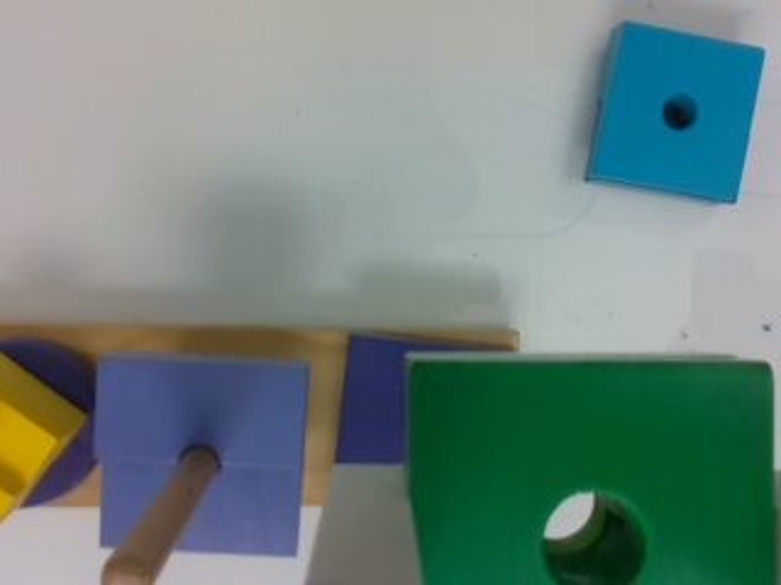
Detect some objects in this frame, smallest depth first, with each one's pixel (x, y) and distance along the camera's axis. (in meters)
- blue square block: [152, 408]; 0.276 m
- purple rectangular block: [152, 405]; 0.276 m
- purple rectangular block: [242, 510]; 0.290 m
- yellow block: [37, 425]; 0.295 m
- dark purple round block: [52, 364]; 0.324 m
- purple rectangular block: [374, 398]; 0.339 m
- wooden peg board: [325, 349]; 0.349 m
- blue square block: [674, 110]; 0.358 m

